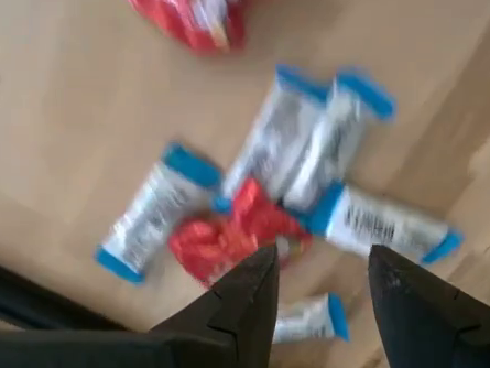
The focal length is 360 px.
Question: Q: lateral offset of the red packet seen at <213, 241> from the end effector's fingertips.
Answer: left: 5.9 cm

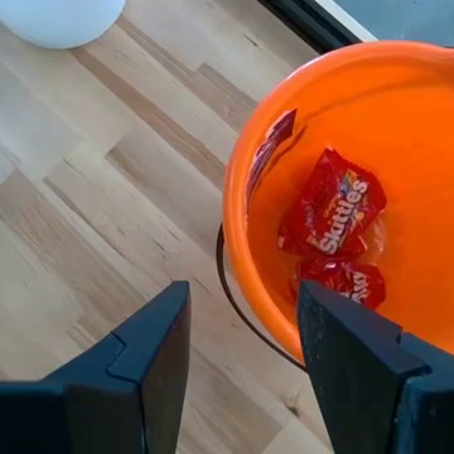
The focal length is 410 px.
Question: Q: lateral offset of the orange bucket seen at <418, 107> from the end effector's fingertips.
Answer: right: 10.4 cm

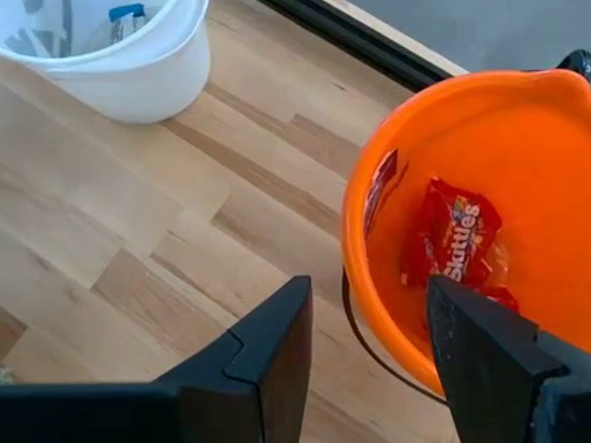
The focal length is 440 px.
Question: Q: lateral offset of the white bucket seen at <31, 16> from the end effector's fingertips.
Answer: left: 23.0 cm

